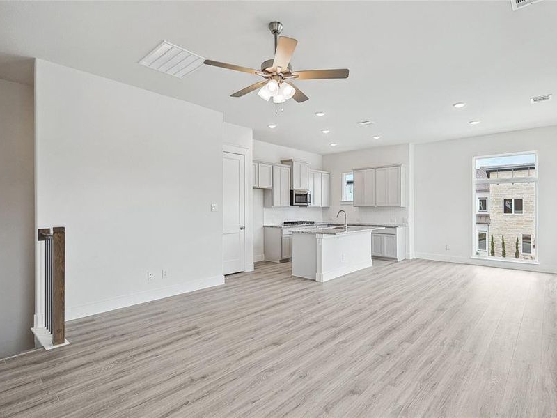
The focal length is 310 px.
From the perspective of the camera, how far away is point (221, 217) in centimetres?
535

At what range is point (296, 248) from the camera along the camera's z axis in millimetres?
5908

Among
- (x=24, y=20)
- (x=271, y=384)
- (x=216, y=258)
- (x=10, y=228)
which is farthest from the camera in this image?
(x=216, y=258)

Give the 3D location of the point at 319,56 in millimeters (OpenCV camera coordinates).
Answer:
(442, -1646, 3349)

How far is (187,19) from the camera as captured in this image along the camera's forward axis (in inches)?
108

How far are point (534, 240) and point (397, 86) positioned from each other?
4807mm

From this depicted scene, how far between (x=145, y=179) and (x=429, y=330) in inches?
159

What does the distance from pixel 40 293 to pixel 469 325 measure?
4864mm

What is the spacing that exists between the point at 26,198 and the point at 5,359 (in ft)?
6.98

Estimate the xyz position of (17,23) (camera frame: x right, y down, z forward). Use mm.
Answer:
(-2332, -1661, 2829)

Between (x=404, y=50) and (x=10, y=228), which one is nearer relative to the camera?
(x=404, y=50)

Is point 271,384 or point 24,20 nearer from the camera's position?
point 271,384

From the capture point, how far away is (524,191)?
637 centimetres

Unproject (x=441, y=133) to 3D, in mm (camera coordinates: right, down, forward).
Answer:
(3579, -1654, 6721)

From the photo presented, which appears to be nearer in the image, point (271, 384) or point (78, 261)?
point (271, 384)

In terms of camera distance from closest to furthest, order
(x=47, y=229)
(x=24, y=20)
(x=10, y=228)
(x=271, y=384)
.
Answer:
(x=271, y=384), (x=24, y=20), (x=47, y=229), (x=10, y=228)

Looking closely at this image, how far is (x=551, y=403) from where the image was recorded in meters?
2.08

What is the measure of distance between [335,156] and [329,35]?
6.40 metres

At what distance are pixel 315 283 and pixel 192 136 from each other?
3.19m

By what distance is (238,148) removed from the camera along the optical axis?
6.20m

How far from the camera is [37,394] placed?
2.28 m

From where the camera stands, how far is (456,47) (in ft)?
10.2

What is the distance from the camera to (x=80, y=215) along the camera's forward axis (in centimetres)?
378
